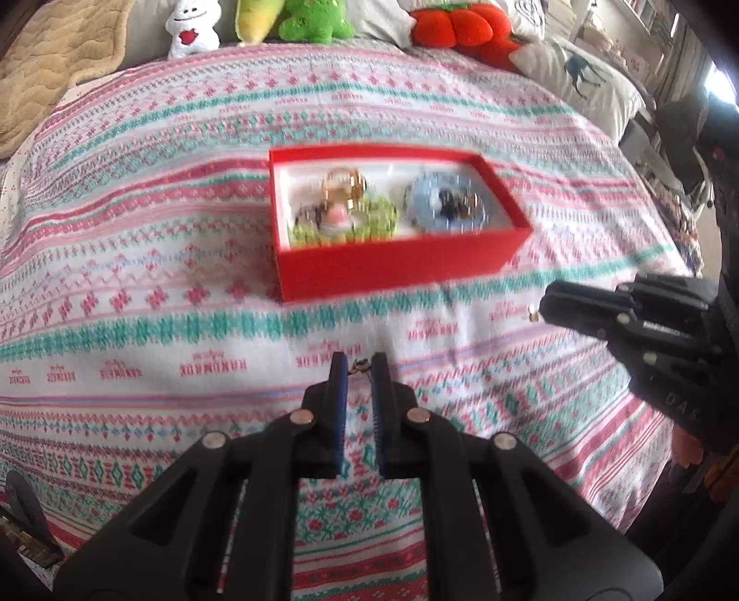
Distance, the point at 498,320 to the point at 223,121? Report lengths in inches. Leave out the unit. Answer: 12.4
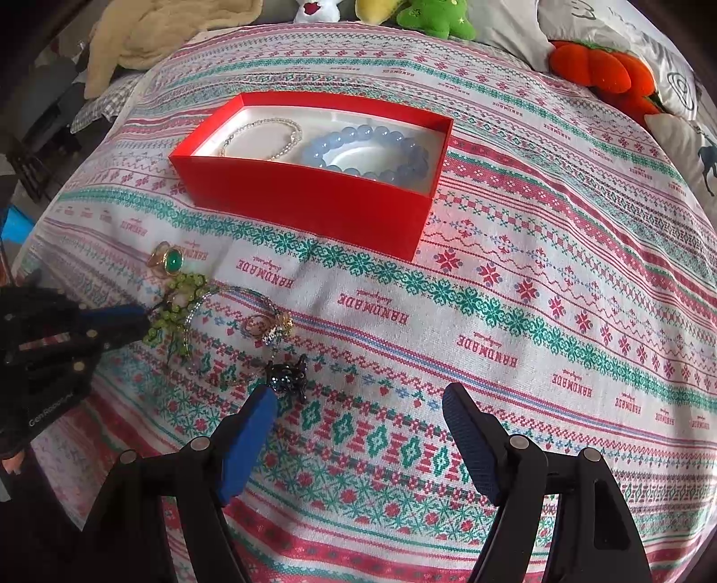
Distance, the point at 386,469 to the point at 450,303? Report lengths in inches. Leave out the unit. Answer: 3.8
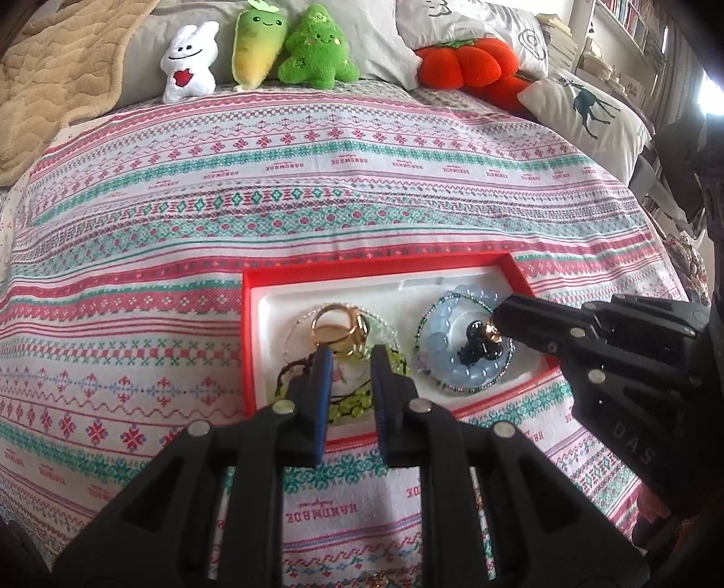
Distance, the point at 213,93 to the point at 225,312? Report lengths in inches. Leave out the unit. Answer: 18.1
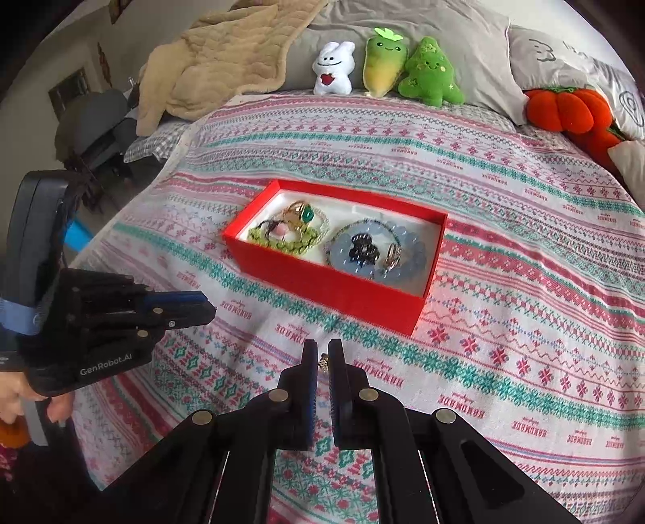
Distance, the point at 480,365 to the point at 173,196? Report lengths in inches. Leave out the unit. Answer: 17.7
